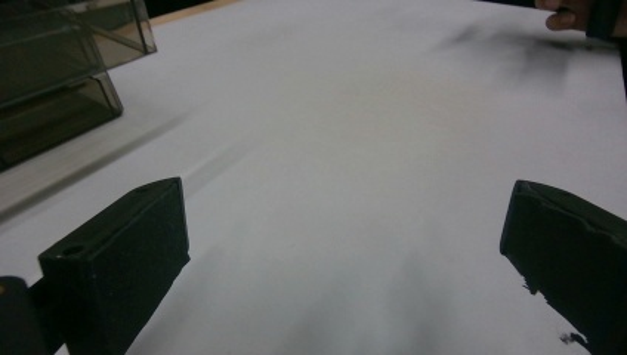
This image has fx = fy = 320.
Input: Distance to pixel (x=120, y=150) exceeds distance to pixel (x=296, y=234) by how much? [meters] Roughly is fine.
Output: 0.05 m
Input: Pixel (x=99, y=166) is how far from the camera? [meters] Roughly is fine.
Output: 0.21 m
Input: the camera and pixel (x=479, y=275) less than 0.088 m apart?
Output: No
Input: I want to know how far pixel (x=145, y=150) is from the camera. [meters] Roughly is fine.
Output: 0.22 m
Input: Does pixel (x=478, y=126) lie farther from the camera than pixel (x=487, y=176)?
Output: Yes
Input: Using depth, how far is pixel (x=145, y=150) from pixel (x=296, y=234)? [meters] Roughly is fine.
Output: 0.13 m
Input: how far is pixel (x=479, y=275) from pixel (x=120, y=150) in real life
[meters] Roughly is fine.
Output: 0.23 m
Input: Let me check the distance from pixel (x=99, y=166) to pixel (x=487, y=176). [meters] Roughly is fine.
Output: 0.25 m
